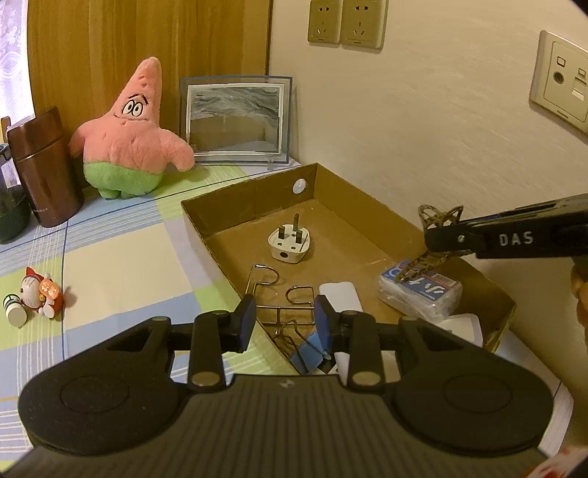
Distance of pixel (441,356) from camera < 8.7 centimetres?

yes

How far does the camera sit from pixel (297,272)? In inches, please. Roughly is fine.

12 inches

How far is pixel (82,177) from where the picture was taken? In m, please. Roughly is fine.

0.41 metres

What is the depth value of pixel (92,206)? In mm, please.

403 millimetres

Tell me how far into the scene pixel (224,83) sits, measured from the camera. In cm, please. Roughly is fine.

46 centimetres

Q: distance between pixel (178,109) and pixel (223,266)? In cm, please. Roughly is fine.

36 centimetres

